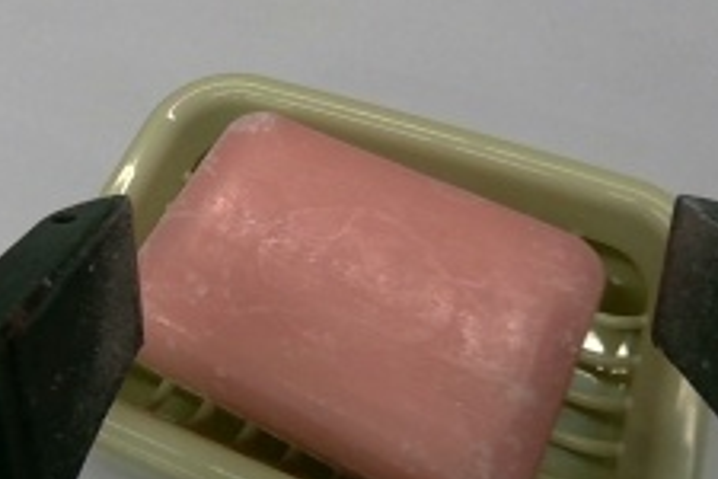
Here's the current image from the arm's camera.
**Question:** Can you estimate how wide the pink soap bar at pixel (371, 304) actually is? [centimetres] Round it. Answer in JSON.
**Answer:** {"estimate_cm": 5}

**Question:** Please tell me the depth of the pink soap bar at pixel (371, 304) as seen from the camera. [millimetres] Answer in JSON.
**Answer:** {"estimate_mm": 116}

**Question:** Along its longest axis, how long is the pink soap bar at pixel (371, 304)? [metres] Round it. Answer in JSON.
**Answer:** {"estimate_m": 0.07}

